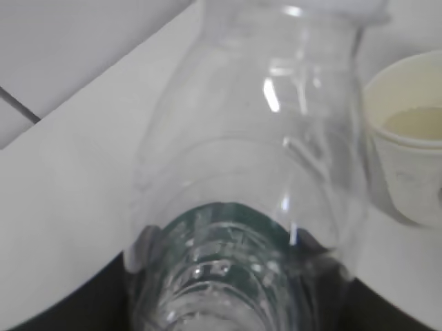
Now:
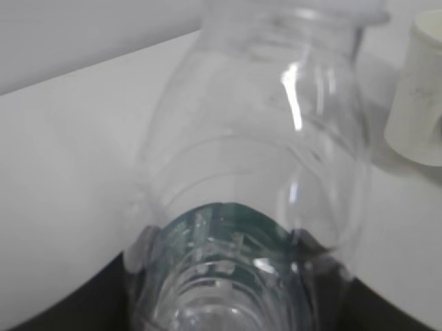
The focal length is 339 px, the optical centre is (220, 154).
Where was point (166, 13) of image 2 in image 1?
out of view
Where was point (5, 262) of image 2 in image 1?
[90, 226]
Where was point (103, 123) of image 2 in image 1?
[135, 106]
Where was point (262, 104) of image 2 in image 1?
[267, 50]
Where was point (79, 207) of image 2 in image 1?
[129, 179]
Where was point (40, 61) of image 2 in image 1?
[76, 65]
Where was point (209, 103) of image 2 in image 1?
[219, 63]
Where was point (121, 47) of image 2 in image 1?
[137, 29]
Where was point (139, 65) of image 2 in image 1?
[155, 41]
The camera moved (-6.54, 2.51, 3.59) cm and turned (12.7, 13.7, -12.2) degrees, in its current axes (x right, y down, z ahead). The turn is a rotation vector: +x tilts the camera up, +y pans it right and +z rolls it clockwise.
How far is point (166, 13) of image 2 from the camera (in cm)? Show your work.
Same point in image 1: out of view, so can't triangulate
Estimated depth ≈ 36.6 cm
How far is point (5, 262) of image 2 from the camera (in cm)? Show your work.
Same point in image 1: (90, 226)
Lens distortion: small
Without the rotation = (90, 226) rotated by (-12.7, -13.7, 12.2) degrees = (-54, 280)
Shift in x = -54 - 5 = -59 px
Pixels from centre = -54 - 220 = -274 px
Depth = (focal length × move right - pixels from centre × move ahead) / shift = (339 × (-6.54) - (-274) × 3.59) / (-59) = (-2217.06 - (-983.66)) / (-59) = -1233.4 / (-59) = 20.9 cm
